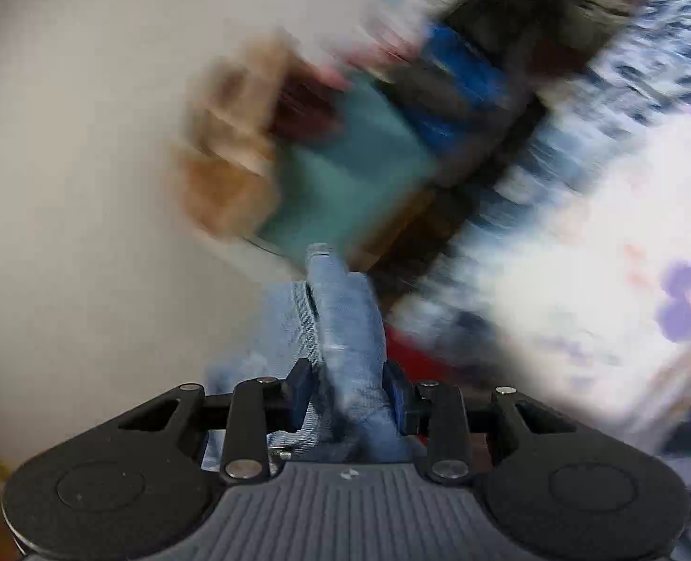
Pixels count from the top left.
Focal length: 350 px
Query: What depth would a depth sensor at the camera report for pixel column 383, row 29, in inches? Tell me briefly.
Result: Pixel column 383, row 29 sits about 30.9 inches away.
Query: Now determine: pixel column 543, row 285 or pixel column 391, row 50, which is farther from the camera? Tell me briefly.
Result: The more distant is pixel column 391, row 50.
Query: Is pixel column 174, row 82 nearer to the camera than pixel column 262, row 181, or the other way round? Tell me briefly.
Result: Closer: pixel column 262, row 181
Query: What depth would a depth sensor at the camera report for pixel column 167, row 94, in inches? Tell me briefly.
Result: That's 39.3 inches.
